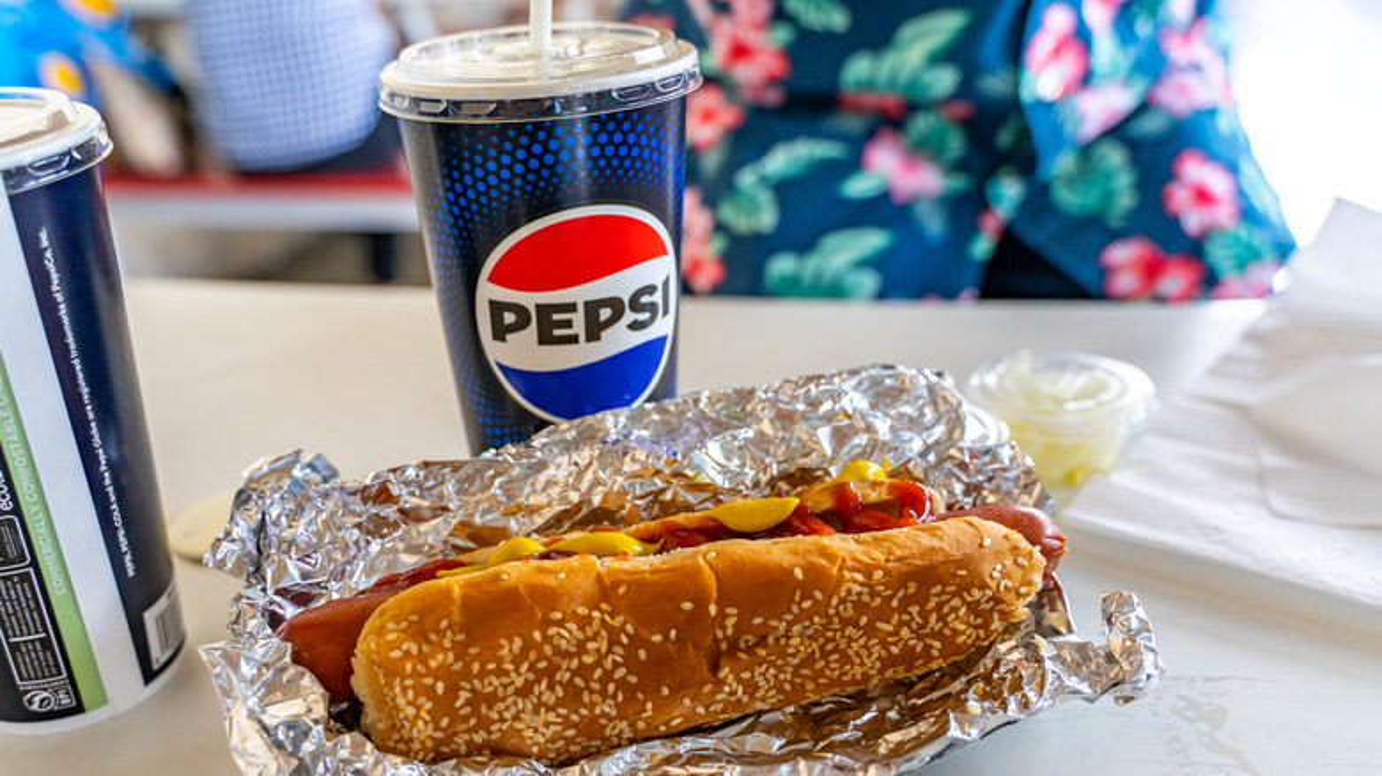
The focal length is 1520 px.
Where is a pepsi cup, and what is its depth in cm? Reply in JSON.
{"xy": [550, 215], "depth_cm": 43.8}
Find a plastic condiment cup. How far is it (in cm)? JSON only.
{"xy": [1065, 408], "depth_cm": 52.7}
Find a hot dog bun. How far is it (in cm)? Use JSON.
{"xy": [677, 635], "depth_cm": 41.6}
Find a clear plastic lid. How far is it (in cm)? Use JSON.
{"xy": [539, 75], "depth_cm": 42.6}
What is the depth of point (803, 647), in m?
0.42
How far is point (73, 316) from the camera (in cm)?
38.9
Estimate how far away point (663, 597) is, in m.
0.42
